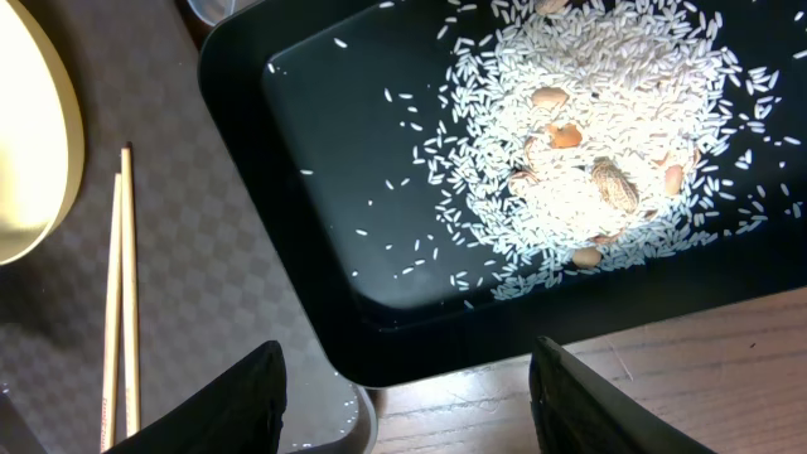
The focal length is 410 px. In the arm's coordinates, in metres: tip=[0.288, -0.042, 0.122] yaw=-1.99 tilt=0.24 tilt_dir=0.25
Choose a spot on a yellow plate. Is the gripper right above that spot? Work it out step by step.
Yellow plate: at (40, 115)
Going straight down, the gripper lands at: (437, 231)
Offset right in the picture ≈ -0.239 m
Offset up in the picture ≈ 0.061 m
Picture right, in the arm's axes = (cos(yaw), sin(yaw)) = (cos(-1.99), sin(-1.99)) = (-0.407, -0.913)
Picture up, in the arm's axes = (-sin(yaw), cos(yaw)) = (0.913, -0.407)
Move = offset right · picture right + offset up · picture up = -0.239 · (-0.407, -0.913) + 0.061 · (0.913, -0.407) = (0.153, 0.193) m
Target = tip + move = (0.288, -0.042) + (0.153, 0.193) = (0.441, 0.151) m
Distance to move = √(0.153² + 0.193²) = 0.246 m
Lined up (within 0.02 m)? 0.246 ≥ 0.02, so no
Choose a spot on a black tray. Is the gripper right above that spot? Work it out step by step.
Black tray: at (304, 117)
Going straight down, the gripper lands at: (437, 231)
Offset right in the picture ≈ -0.073 m
Offset up in the picture ≈ 0.060 m
Picture right, in the arm's axes = (cos(yaw), sin(yaw)) = (cos(-1.99), sin(-1.99)) = (-0.407, -0.913)
Picture up, in the arm's axes = (-sin(yaw), cos(yaw)) = (0.913, -0.407)
Move = offset right · picture right + offset up · picture up = -0.073 · (-0.407, -0.913) + 0.060 · (0.913, -0.407) = (0.084, 0.042) m
Target = tip + move = (0.288, -0.042) + (0.084, 0.042) = (0.372, 0.000) m
Distance to move = √(0.084² + 0.042²) = 0.094 m
Lined up (within 0.02 m)? 0.094 ≥ 0.02, so no
